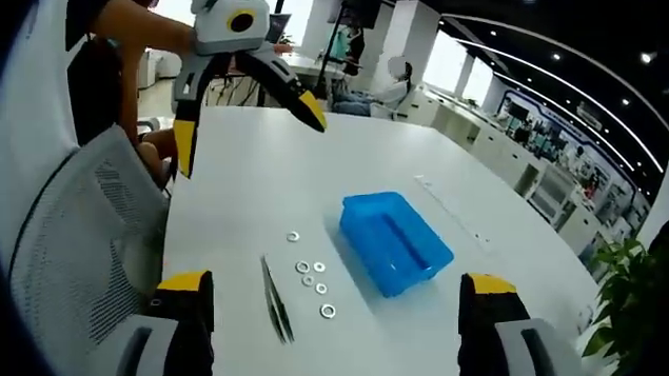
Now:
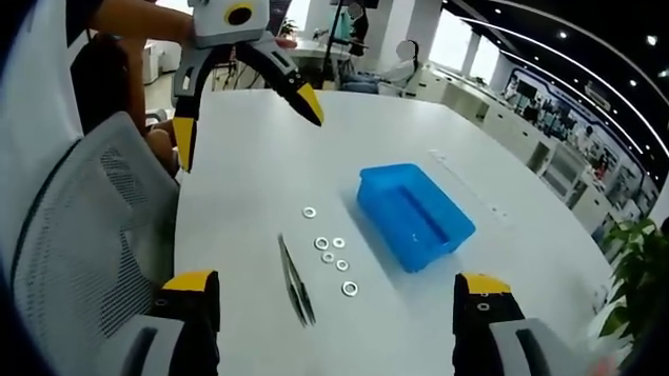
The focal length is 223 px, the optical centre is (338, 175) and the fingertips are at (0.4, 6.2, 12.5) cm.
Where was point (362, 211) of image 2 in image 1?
[344, 237]
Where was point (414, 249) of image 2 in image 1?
[392, 275]
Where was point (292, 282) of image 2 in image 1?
[273, 303]
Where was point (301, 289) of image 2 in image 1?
[281, 309]
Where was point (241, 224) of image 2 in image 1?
[227, 245]
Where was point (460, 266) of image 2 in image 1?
[438, 292]
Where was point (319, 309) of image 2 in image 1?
[298, 329]
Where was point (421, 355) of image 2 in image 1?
[396, 375]
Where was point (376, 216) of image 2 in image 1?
[357, 242]
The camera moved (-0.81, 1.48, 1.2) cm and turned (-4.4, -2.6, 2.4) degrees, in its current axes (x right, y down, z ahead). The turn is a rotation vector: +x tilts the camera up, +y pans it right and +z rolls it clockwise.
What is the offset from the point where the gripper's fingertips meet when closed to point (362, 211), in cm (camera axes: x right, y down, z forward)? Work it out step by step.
In image 1: (344, 237)
Lens distortion: small
Corrected for the turn = (344, 237) rotated by (4.4, 2.6, -2.4) degrees = (356, 219)
Shift in y = 219 - 211 = 8 px, too small to triangulate
Depth by eye ~ 34.2 cm
Right of the camera = (x - centre x) * depth / focal length = (362 - 338) * 34.2 / 223 = 3.7 cm
Down from the camera = (y - centre y) * depth / focal length = (211 - 175) * 34.2 / 223 = 5.5 cm
Offset = (right, down, depth) - fingertips = (3.7, 5.5, 34.2) - (0.4, 6.2, 12.5) = (3.3, -0.7, 21.7) cm
Would the fingertips close on that exact spot? no
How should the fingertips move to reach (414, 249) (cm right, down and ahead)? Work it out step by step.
In image 1: (392, 275)
Lens distortion: small
Corrected for the turn = (392, 275) rotated by (4.4, 2.6, -2.4) degrees = (405, 254)
Shift in x = 405 - 414 = -9 px, too small to triangulate
Depth by eye ~ 24.9 cm
Right of the camera ~ 9.3 cm
Down from the camera ~ 9.0 cm
Offset = (right, down, depth) - fingertips = (9.3, 9.0, 24.9) - (0.4, 6.2, 12.5) = (8.9, 2.8, 12.4) cm
Would the fingertips close on that exact spot? no
